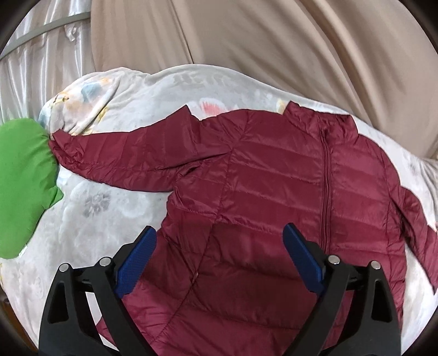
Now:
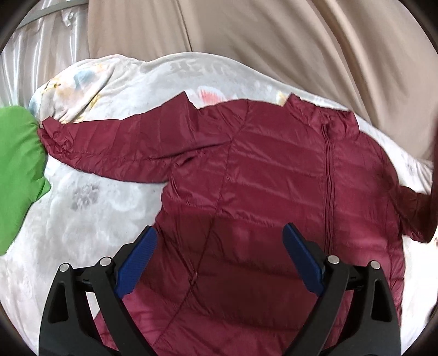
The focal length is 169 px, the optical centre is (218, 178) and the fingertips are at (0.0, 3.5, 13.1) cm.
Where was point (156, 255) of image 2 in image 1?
[161, 257]
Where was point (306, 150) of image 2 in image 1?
[304, 157]
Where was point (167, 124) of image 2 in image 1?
[171, 136]
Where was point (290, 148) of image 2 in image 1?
[288, 155]
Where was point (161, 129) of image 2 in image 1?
[166, 141]
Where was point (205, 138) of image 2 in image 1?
[206, 149]
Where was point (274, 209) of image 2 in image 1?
[270, 214]
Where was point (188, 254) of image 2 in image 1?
[190, 255]
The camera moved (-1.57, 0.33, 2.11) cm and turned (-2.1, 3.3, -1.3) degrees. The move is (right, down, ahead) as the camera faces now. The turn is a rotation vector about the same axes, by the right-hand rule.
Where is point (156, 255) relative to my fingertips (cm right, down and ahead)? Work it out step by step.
Match in image 1: (161, 257)
Lens distortion: too large to triangulate
Depth ~ 18.6 cm
Right of the camera ~ -7.7 cm
Down from the camera ~ 9.7 cm
From the fingertips = (right, down, depth) - fingertips = (-7.7, 9.7, 18.6) - (0.0, 3.5, 13.1) = (-7.7, 6.2, 5.5) cm
If I closed now, would that point be between the fingertips? no
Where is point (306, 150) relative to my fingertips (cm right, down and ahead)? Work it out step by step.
Match in image 1: (304, 157)
Lens distortion: too large to triangulate
Depth ~ 29.6 cm
Right of the camera ~ 17.3 cm
Down from the camera ~ -5.4 cm
From the fingertips = (right, down, depth) - fingertips = (17.3, -5.4, 29.6) - (0.0, 3.5, 13.1) = (17.3, -8.9, 16.5) cm
If I closed now, would that point be between the fingertips? no
